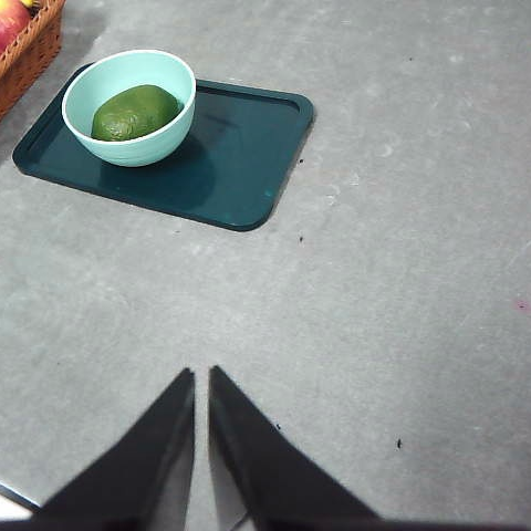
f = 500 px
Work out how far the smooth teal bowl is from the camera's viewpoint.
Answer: 47.2 cm
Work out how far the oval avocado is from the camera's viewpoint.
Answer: 43.8 cm
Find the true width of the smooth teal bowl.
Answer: 11.5 cm
